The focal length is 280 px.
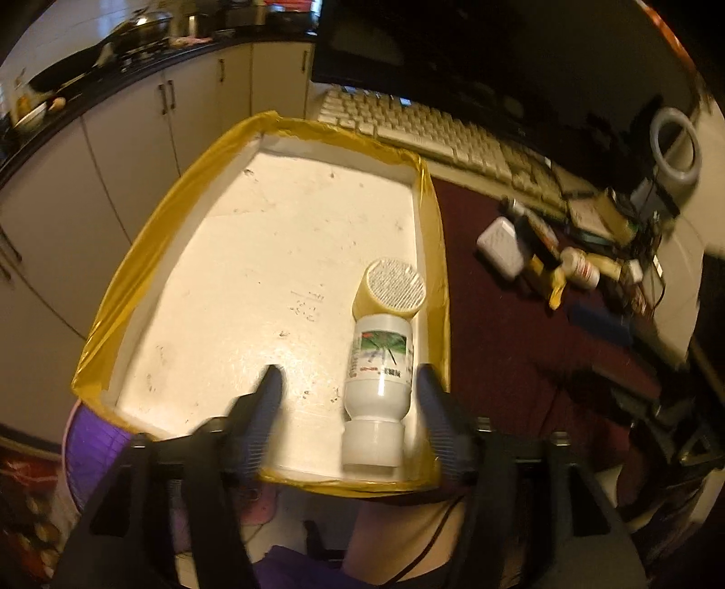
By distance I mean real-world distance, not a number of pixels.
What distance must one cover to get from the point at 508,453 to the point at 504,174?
38.1 cm

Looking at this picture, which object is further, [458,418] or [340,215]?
[340,215]

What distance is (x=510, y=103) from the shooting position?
1.031 feet

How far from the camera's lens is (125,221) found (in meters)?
0.709

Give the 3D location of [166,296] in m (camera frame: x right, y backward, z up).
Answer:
(-0.123, -0.160, 0.001)

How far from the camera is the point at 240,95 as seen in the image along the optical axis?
114.2 cm

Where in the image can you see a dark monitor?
(453, 55)

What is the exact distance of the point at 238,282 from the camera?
0.585 ft

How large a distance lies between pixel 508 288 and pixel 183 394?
0.887 feet

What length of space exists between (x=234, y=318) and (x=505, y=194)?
1.206ft

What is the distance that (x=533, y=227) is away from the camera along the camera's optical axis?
0.198 m

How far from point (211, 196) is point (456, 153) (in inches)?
11.79

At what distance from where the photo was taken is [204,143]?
40.93 inches

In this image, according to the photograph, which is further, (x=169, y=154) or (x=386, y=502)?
(x=169, y=154)

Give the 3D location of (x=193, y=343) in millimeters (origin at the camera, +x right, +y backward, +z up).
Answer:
(-94, -149, -27)

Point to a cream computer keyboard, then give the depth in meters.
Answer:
(431, 132), 0.324 meters

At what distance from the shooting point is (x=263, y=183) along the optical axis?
0.778ft

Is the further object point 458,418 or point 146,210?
point 146,210

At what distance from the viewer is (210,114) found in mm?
980
